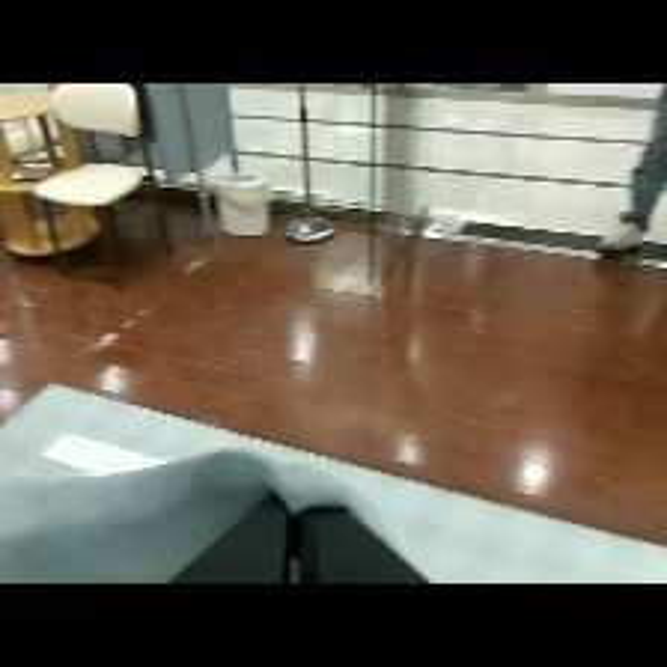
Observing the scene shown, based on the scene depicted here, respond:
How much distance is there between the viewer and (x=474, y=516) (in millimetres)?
874

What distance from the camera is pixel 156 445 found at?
1044 millimetres

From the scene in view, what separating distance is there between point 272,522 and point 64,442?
0.975m

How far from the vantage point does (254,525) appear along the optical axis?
15.9 centimetres

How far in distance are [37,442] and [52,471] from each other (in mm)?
82

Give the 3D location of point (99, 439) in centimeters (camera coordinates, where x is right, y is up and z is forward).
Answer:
(-29.7, -10.7, 106.7)

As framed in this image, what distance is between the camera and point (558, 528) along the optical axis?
2.787ft

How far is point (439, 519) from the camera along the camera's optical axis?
87.5 centimetres

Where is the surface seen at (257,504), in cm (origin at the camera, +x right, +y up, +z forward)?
(-0.8, -3.5, 17.8)

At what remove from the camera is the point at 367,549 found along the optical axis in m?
0.147

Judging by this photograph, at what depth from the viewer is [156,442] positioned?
3.442ft

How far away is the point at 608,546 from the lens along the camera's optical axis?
0.823 metres

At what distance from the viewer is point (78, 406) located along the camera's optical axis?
1.142 m

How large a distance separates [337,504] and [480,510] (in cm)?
75.6

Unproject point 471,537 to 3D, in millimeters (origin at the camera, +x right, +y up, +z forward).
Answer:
(227, -208, 850)
